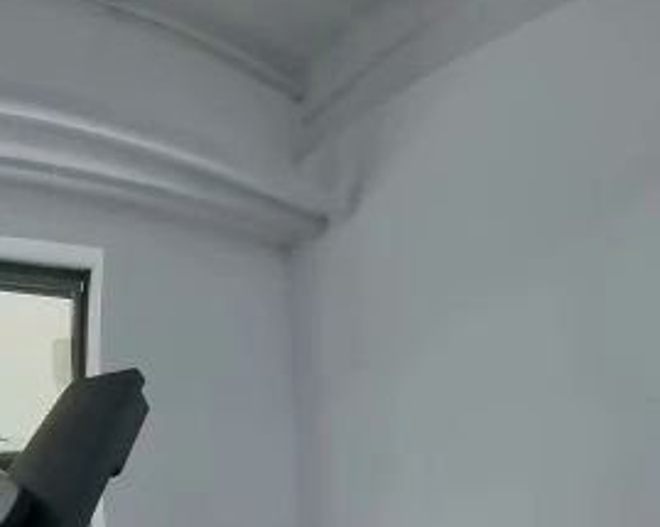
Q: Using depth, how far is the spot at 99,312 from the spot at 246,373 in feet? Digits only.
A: 2.5
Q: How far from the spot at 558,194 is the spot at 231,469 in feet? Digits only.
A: 5.6
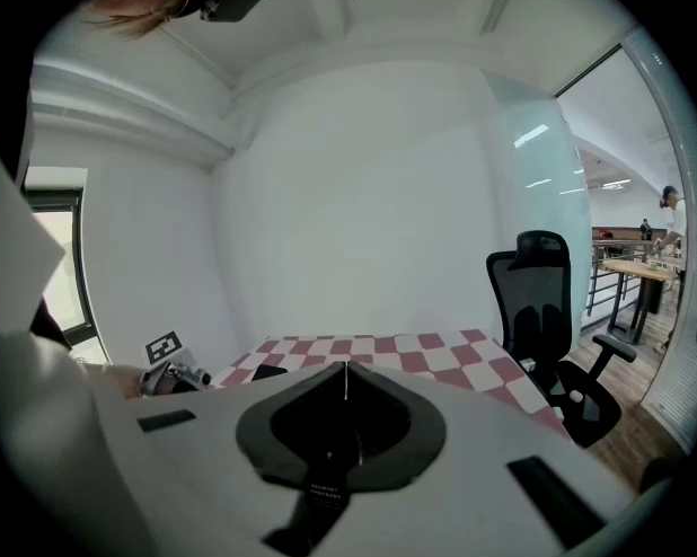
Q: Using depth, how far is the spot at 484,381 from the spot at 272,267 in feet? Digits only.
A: 4.2
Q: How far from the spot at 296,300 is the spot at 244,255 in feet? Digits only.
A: 1.8
